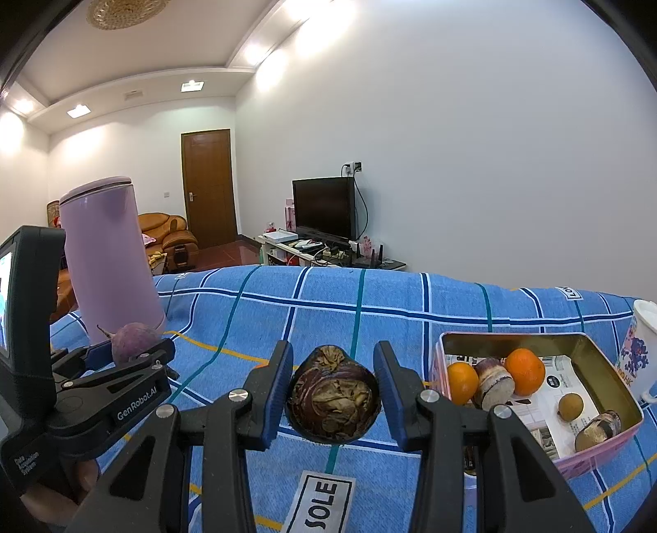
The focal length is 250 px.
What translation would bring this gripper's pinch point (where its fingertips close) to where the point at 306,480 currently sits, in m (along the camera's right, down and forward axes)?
(-0.019, 0.101, 0.006)

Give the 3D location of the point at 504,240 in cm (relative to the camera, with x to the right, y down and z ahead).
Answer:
(85.1, -20.8, 102.4)

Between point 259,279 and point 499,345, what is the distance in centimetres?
30.9

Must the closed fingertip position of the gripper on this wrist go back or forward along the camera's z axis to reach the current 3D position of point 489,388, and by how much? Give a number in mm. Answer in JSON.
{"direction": "forward", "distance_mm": 37}

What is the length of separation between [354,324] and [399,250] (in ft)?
4.618

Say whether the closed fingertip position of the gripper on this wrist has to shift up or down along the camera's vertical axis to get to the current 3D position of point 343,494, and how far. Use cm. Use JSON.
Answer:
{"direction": "down", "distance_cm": 10.3}

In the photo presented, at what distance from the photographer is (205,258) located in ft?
11.267

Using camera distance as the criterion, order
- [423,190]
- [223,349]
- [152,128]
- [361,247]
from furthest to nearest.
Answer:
[152,128], [361,247], [423,190], [223,349]

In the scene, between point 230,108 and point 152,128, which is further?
point 230,108

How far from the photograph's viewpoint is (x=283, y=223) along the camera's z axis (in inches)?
110.88

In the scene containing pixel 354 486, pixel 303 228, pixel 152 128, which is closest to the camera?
pixel 354 486

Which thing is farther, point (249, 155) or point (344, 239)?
point (249, 155)

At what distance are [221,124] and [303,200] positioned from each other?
9.975ft

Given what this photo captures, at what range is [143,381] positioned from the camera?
0.097m

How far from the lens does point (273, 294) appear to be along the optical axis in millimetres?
318

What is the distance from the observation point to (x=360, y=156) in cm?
164.9

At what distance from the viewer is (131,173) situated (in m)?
2.831

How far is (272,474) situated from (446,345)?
194 mm

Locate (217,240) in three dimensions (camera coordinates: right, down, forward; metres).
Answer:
(-2.036, -0.766, 4.145)

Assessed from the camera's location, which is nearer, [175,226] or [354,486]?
[354,486]

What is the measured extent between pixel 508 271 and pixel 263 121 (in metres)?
3.170

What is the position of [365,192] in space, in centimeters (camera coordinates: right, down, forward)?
(23.9, -64.3, 171.4)

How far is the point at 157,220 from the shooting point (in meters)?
3.040

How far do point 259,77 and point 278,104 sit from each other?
95.2 centimetres

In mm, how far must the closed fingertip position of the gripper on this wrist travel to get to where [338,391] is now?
36

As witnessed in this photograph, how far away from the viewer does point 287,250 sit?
6.631 ft

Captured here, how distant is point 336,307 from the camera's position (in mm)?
296
